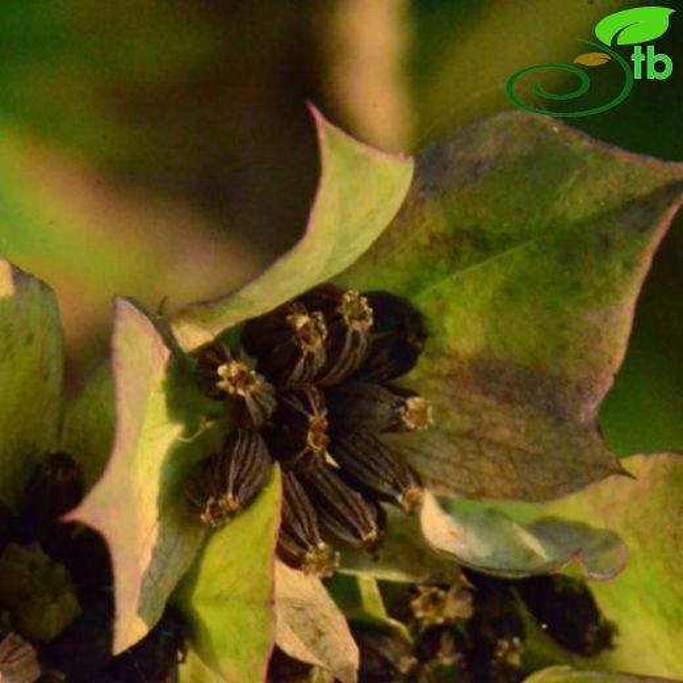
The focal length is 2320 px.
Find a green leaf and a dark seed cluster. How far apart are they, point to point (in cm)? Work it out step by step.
Green leaf: at (143, 478), depth ≈ 7.9 cm
Dark seed cluster: at (317, 420), depth ≈ 8.2 cm
Gap in the image plane ≈ 0.6 cm
Depth gap = 8.2 − 7.9 = 0.3 cm
Straight-line distance = √(gap in the image plane² + depth gap²) = √(0.6² + 0.3²) = 0.7 cm
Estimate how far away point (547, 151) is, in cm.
8.4
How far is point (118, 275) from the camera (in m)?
0.094
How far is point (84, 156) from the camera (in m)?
0.094
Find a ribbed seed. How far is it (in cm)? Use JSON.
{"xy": [376, 409], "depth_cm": 8.5}
